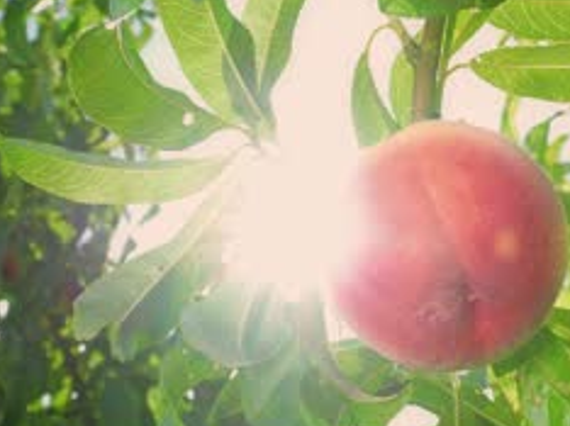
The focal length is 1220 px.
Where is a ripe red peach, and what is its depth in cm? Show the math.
Pixel: (449, 247)
Endpoints: (427, 368), (471, 127)
Apparent size = √((471 − 427)² + (368 − 127)²) = 245 px
Actual size ≈ 7.2 cm
Distance from the camera = focal length × actual size ÷ apparent size = 1220 × 7.2 ÷ 245 = 35.9 cm
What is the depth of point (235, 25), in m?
0.386
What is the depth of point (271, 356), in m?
0.397
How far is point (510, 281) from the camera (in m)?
0.355
